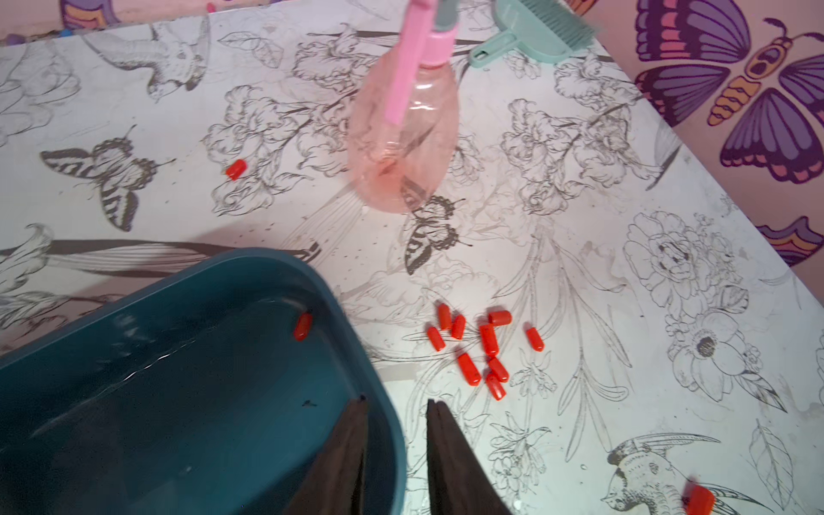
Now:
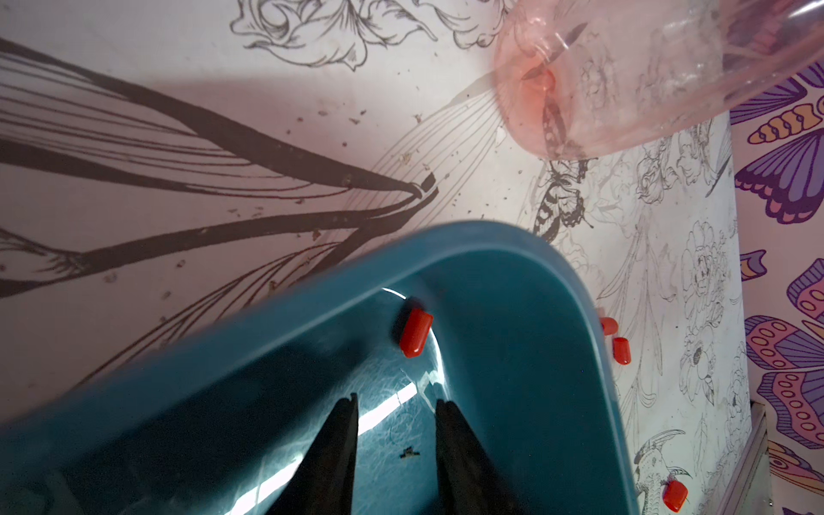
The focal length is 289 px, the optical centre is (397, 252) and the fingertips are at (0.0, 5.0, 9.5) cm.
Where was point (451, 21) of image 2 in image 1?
[322, 167]
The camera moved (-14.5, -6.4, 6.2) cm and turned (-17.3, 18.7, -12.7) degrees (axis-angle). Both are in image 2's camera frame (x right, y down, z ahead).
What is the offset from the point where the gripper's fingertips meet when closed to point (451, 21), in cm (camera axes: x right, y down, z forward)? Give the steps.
Same point in image 1: (322, 167)
Lens distortion: small
Corrected for the turn = (322, 167) rotated by (17.3, -18.7, 12.7) degrees = (224, 1)
Parallax in x = 224 − 451 = -227 px
Pixels from centre = 224 − 397 = -173 px
Depth = (focal length × move right − pixels from centre × move ahead) / parallax = (289 × (-14.5) − (-173) × 6.2) / (-227) = (-4190.5 − (-1072.6)) / (-227) = -3117.9 / (-227) = 13.7 cm
Right of the camera ≈ 2.6 cm
Down from the camera ≈ -10.3 cm
Offset = (right, down, depth) − fingertips = (2.6, -10.3, 13.7) − (0.0, 5.0, 9.5) = (2.6, -15.3, 4.2) cm
Between the fingers? no
